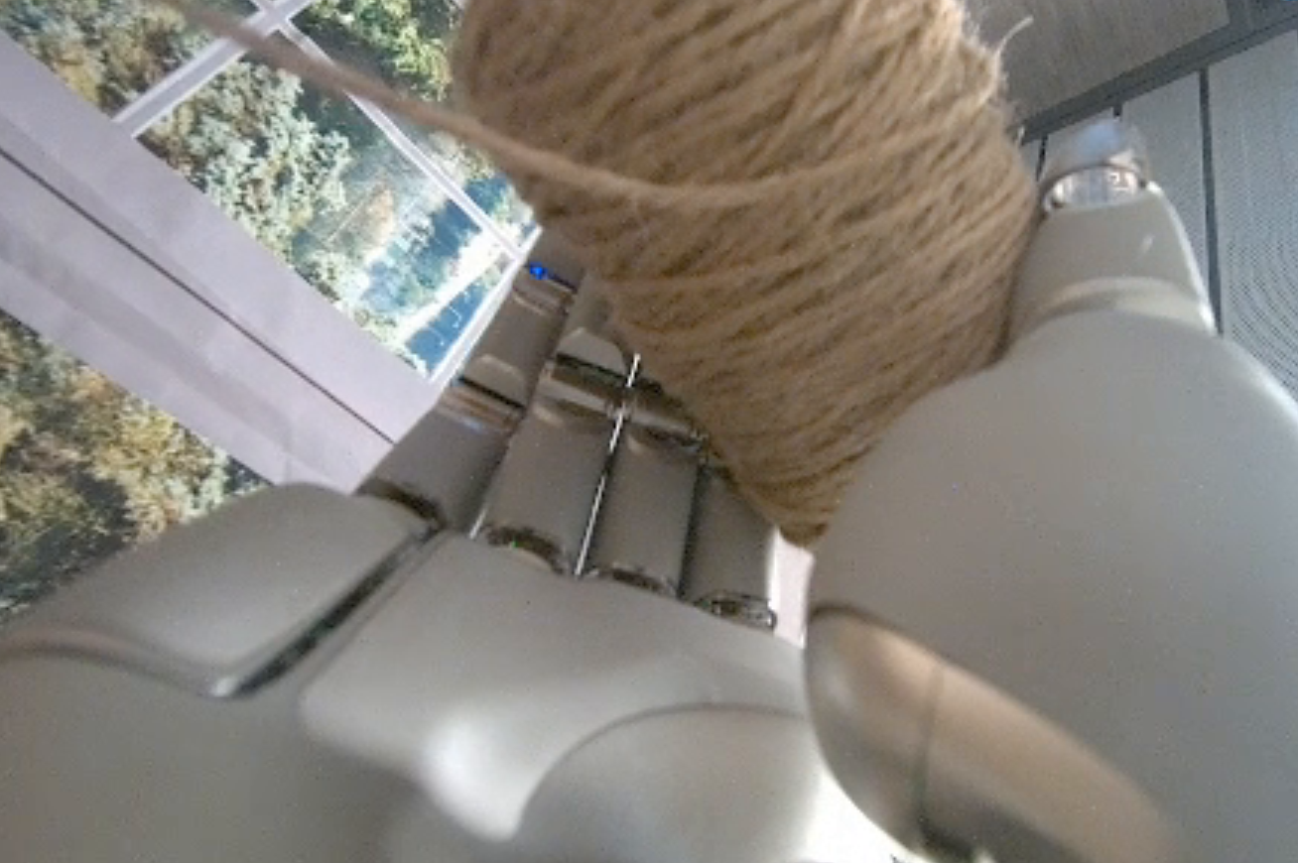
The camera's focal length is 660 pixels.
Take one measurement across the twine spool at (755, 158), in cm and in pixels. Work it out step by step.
Actual size ≈ 5.1 cm
Opposite edges: (599, 272), (960, 10)
Size in the image = √((960 - 599)² + (272 - 10)²) = 446 px
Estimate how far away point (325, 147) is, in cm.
42.1
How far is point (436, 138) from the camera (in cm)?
47.3
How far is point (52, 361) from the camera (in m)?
0.321
